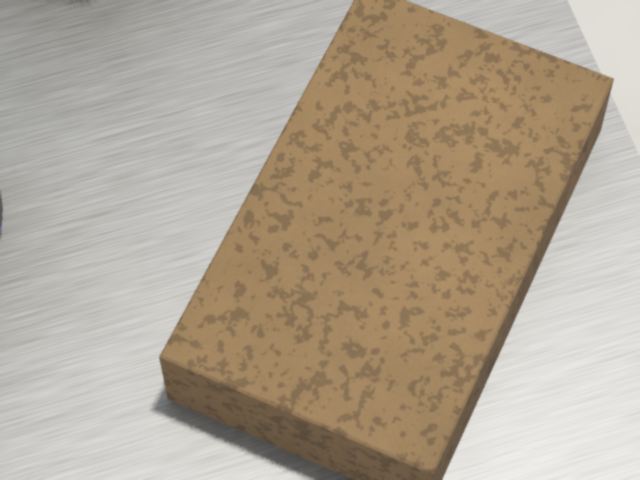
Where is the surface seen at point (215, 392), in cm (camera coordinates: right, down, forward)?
(-3.4, 4.9, 59.1)

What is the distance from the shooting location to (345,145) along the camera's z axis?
62.1cm

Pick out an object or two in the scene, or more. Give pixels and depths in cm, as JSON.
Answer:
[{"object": "box", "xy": [387, 243], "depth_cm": 60.3}]

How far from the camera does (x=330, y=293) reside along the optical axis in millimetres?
595

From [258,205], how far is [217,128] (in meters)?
0.066

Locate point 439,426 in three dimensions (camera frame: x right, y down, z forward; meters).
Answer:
(0.038, 0.059, 0.573)

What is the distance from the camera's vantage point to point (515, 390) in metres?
0.619

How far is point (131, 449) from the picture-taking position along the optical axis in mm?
610

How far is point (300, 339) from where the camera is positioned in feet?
1.927

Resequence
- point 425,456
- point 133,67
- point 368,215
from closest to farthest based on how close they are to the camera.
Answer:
point 425,456, point 368,215, point 133,67

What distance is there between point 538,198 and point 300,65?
11.7 cm

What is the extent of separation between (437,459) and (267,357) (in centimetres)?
6.4

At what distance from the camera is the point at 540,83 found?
63.2cm

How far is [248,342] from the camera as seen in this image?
58.7 cm

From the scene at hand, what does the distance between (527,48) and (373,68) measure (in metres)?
0.055

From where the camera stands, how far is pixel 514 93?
63.0cm

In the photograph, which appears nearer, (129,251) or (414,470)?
(414,470)

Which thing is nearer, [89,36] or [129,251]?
[129,251]
